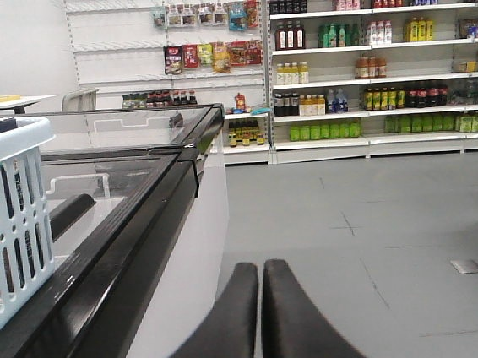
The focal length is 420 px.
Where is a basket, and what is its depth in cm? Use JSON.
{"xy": [21, 212], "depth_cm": 35.2}
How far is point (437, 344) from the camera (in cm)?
151.2
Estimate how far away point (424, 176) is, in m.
3.375
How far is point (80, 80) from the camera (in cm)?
414.7
